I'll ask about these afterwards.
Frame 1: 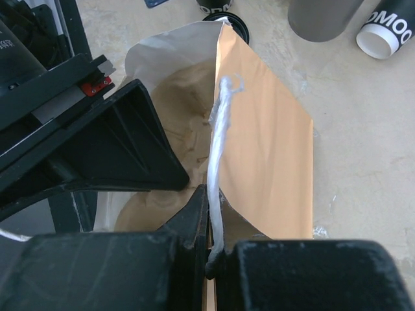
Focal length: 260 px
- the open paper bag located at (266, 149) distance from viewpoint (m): 0.20
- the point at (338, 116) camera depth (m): 0.42
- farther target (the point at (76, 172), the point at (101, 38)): point at (101, 38)
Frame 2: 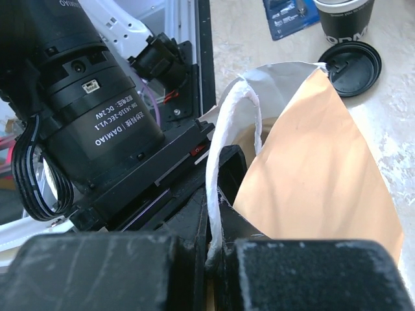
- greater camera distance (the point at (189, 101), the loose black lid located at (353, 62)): point at (189, 101)
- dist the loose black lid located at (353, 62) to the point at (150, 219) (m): 0.43
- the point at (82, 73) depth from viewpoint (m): 0.11
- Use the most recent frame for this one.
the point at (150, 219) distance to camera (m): 0.12
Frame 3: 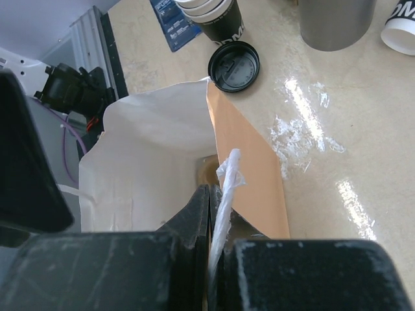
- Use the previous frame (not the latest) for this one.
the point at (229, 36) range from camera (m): 0.56
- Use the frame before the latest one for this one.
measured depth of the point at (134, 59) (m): 0.45
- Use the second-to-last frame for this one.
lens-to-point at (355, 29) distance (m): 0.39
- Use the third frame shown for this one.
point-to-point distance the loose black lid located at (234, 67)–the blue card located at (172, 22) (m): 0.21
